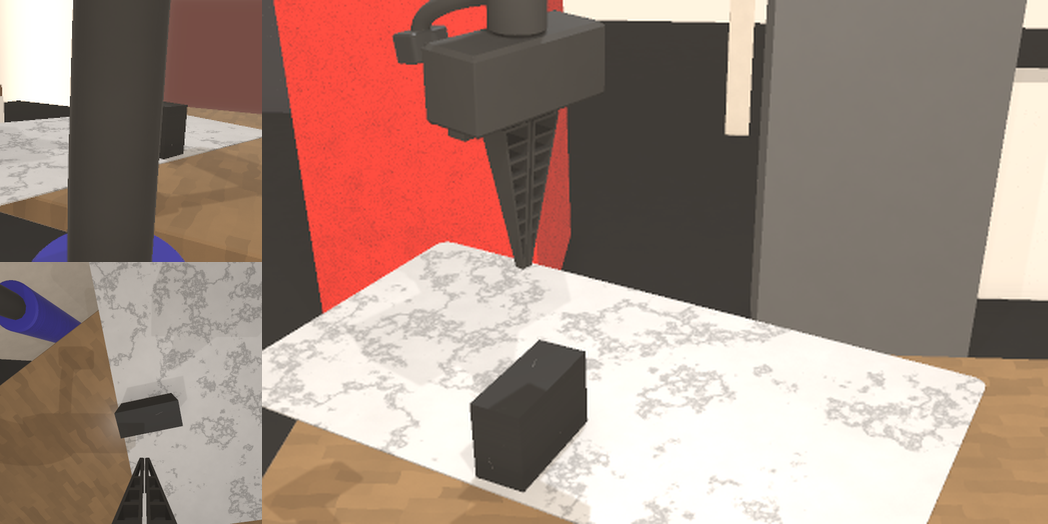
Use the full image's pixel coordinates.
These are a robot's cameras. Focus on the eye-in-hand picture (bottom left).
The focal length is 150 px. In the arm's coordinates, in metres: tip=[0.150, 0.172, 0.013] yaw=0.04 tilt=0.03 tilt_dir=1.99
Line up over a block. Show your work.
Block: at (148, 415)
Going straight down, the gripper lands at: (145, 423)
Gap right in the picture: about 0.005 m
Gap up in the picture: about 0.014 m
Picture right, in the arm's axes = (cos(yaw), sin(yaw)) = (cos(0.04), sin(0.04)) = (0.999, 0.040)
Picture up, in the arm's axes = (-sin(yaw), cos(yaw)) = (-0.040, 0.999)
Move = gap right * picture right + gap up * picture up = 0.005 * (0.999, 0.040) + 0.014 * (-0.040, 0.999) = (0.004, 0.014) m
Goal = tip + move = (0.150, 0.172) + (0.004, 0.014) = (0.154, 0.186) m
Distance to move = sqrt(0.004^2 + 0.014^2) = 0.015 m
Lined up before moving (within 0.02 m)? 0.015 < 0.02, so yes
